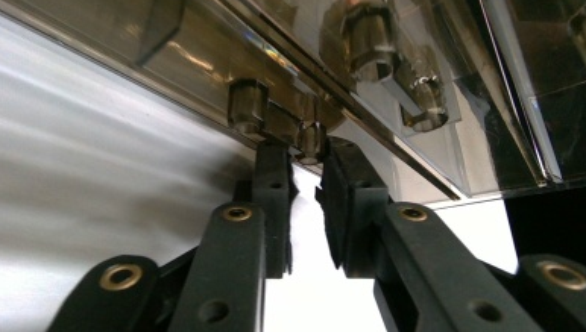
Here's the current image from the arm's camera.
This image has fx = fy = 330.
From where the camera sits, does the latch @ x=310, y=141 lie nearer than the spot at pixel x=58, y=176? no
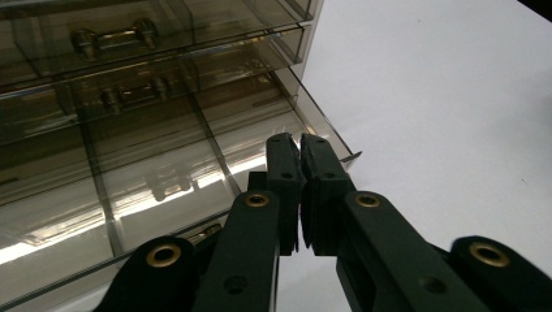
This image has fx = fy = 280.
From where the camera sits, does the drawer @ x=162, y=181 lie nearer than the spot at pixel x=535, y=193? yes
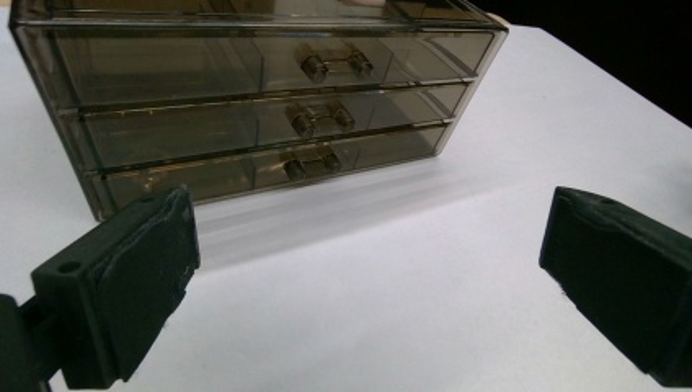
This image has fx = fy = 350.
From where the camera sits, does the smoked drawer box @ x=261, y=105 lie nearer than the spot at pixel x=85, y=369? no
